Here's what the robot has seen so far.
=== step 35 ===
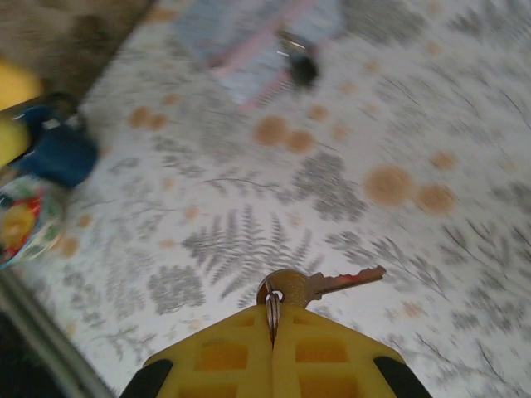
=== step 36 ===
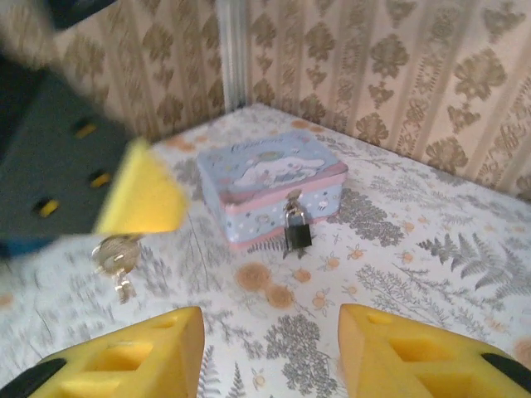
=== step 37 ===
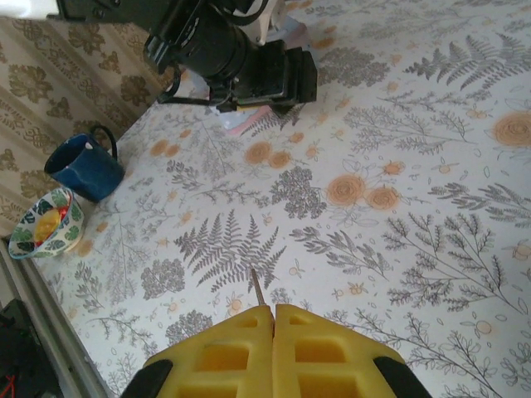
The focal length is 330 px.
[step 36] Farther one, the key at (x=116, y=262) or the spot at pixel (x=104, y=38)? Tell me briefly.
The spot at pixel (x=104, y=38) is the more distant one.
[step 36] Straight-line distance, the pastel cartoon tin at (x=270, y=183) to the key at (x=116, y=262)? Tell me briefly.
Around 278 mm.
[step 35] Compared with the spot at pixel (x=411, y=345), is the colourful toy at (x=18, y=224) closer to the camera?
no
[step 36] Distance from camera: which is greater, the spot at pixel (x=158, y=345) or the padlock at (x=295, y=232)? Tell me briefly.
The padlock at (x=295, y=232) is farther.
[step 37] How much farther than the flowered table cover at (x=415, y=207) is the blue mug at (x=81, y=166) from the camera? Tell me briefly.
It's 188 mm farther away.
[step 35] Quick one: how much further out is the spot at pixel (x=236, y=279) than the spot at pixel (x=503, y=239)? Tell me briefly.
Looks like 68 mm.
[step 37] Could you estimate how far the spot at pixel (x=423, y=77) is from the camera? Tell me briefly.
It's 397 mm away.
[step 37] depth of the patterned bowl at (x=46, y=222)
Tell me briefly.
Its depth is about 495 mm.
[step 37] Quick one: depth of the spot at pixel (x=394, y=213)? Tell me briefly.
Roughly 311 mm from the viewpoint.
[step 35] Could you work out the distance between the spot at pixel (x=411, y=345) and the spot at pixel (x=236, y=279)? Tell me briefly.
Just about 164 mm.
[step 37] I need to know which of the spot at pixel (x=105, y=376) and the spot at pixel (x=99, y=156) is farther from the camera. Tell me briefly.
The spot at pixel (x=99, y=156) is deeper.
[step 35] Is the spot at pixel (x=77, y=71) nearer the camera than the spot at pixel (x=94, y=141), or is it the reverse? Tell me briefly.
The closer one is the spot at pixel (x=94, y=141).
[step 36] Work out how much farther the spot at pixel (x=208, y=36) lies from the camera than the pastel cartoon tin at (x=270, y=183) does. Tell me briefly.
The spot at pixel (x=208, y=36) is 308 mm farther back.
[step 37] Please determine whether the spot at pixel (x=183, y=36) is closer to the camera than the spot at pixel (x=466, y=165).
yes
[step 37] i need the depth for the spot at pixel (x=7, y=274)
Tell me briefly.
Depth: 546 mm.
